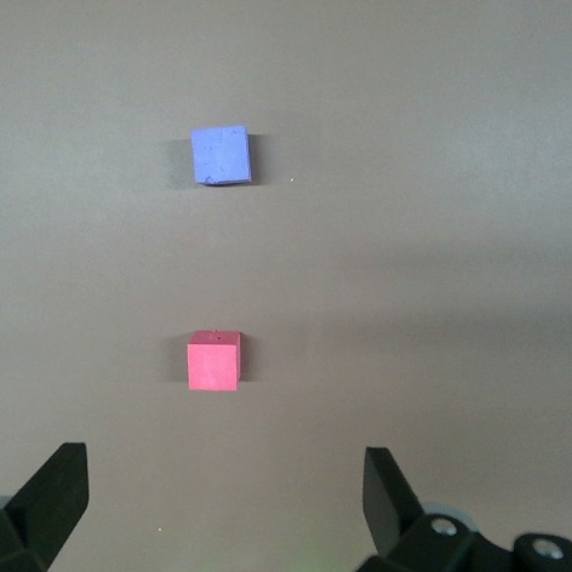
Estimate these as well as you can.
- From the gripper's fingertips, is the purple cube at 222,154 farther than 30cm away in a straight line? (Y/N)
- Y
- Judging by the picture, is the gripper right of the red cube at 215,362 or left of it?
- Right
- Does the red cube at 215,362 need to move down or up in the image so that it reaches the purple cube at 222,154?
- Up
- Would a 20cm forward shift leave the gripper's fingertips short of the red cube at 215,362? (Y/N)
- Y
